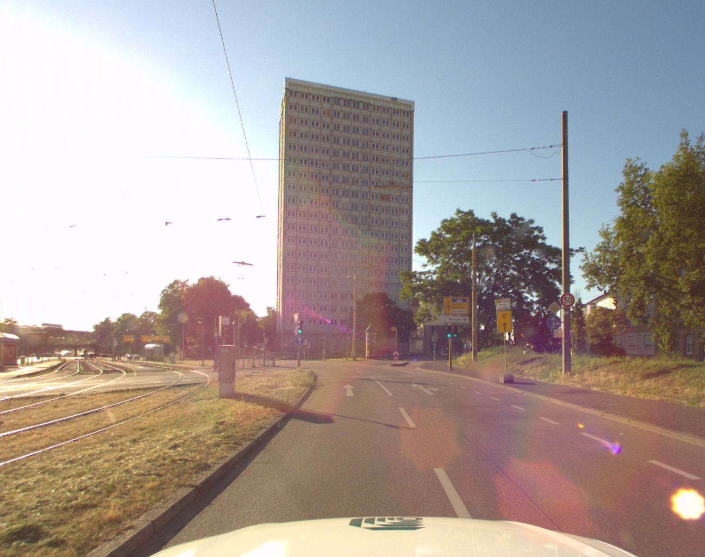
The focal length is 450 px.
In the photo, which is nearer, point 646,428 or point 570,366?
point 646,428

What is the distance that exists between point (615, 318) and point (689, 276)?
238 inches

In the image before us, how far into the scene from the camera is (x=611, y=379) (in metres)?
14.4

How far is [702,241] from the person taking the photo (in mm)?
18649

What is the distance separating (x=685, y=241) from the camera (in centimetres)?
1867

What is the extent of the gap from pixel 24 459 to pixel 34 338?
51.8 m

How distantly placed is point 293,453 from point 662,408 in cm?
863

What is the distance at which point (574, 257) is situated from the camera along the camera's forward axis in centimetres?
5097

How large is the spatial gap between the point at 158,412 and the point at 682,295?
21409 millimetres

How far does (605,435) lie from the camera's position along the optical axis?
7164 millimetres

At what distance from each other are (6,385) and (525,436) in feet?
73.0

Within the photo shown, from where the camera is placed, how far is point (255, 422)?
335 inches

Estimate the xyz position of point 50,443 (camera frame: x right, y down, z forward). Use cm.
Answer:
(-503, 274, 752)

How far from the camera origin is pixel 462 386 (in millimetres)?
17072

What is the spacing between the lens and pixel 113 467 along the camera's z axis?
5.32m

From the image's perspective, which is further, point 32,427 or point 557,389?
point 557,389

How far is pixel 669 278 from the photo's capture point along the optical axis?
2309cm

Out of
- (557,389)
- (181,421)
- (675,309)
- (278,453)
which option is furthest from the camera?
(675,309)

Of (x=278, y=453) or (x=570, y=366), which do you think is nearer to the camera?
(x=278, y=453)

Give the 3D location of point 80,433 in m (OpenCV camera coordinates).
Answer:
(-5.04, 2.86, 8.35)

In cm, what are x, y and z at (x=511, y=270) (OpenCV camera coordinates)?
(1737, -74, 4847)

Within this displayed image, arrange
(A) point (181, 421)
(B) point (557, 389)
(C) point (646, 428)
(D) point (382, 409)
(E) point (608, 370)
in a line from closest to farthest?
(C) point (646, 428) < (A) point (181, 421) < (D) point (382, 409) < (B) point (557, 389) < (E) point (608, 370)

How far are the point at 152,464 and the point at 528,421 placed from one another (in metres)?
7.12
